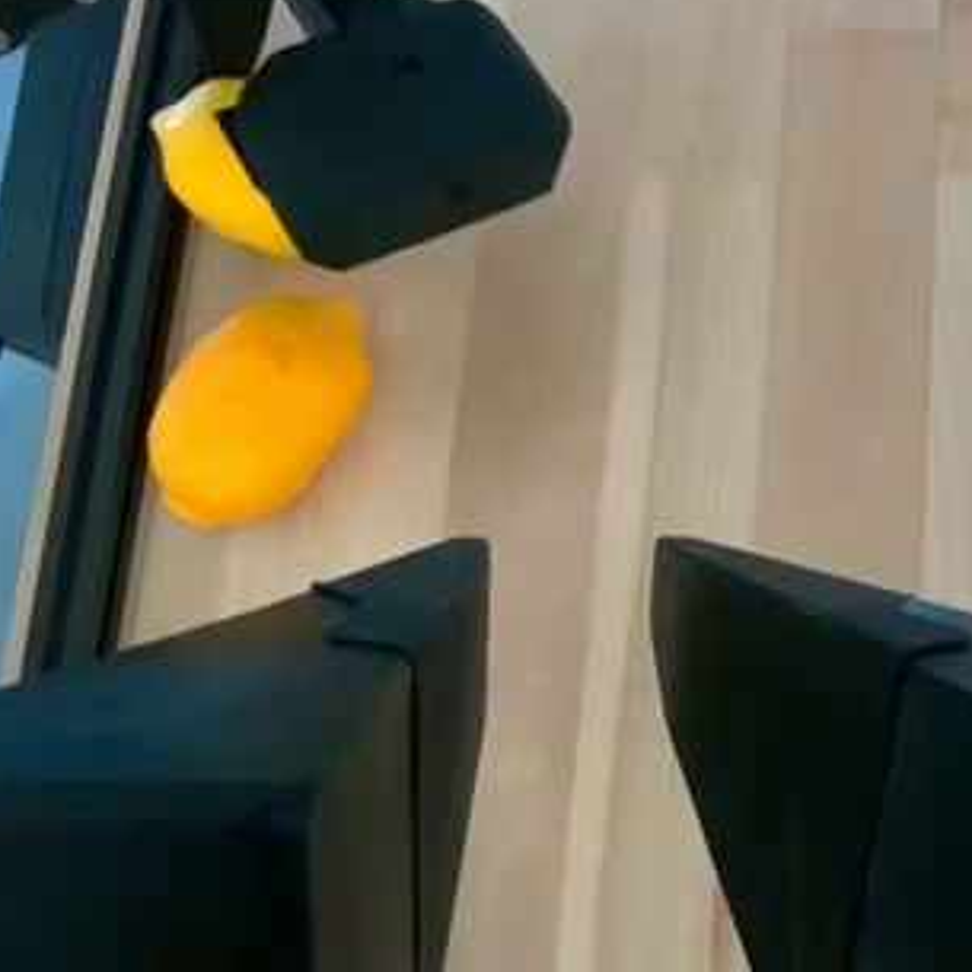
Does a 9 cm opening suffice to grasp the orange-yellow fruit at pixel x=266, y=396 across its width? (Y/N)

Y

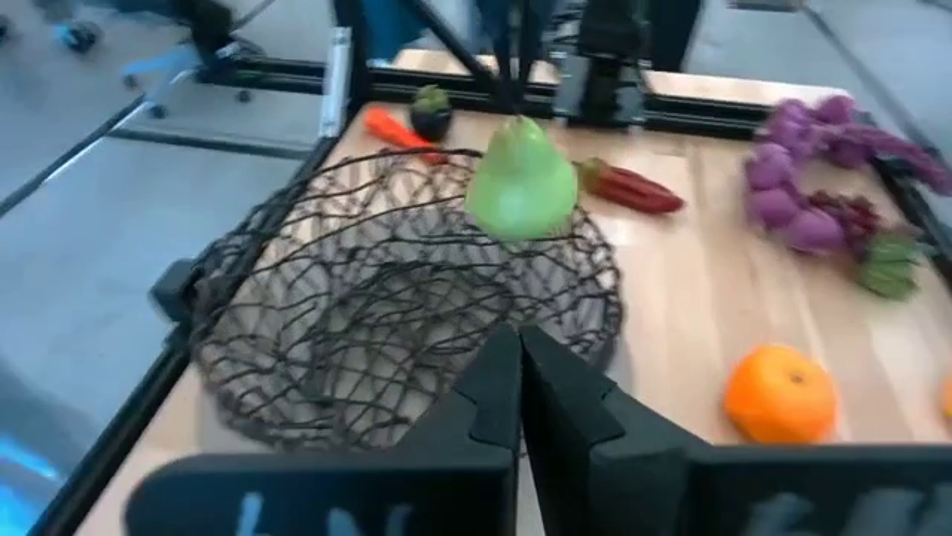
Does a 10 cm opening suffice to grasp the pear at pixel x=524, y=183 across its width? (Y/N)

Y

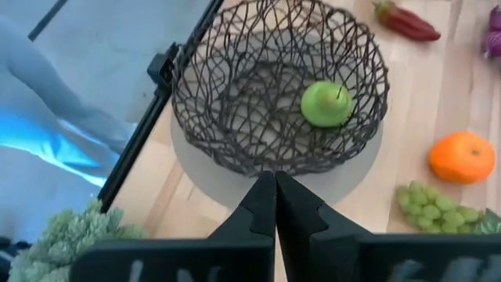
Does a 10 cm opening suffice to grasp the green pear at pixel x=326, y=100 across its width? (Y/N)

Y

